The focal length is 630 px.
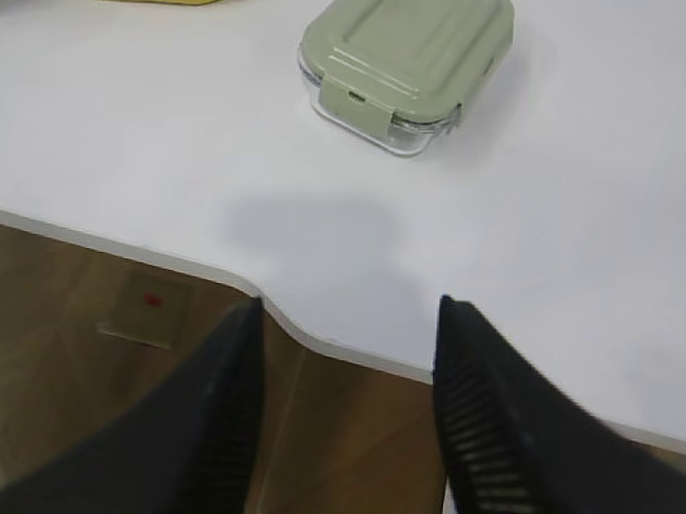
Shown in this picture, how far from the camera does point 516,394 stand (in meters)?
0.09

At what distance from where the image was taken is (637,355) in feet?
1.18

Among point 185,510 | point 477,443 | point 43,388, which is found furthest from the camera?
point 43,388

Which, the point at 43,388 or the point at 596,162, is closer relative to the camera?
the point at 596,162

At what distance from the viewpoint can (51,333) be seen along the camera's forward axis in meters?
1.10

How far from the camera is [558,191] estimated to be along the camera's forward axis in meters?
0.41

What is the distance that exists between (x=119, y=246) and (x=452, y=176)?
0.678ft

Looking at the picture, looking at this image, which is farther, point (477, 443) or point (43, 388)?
point (43, 388)

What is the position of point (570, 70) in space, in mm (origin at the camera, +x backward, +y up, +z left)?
(-471, 141, -172)

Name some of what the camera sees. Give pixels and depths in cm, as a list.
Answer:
- lunch box (407, 44): 37.5 cm

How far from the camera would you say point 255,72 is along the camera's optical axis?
0.43 metres

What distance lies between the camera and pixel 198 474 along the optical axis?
2.98 inches

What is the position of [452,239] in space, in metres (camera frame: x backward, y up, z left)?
(-0.382, 0.011, -0.067)

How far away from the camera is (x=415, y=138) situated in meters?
0.37

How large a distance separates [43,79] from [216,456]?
38.6 cm

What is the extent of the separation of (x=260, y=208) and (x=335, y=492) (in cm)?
78.7

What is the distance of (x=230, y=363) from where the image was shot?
0.309 feet

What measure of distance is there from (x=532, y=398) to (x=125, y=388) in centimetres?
107.1
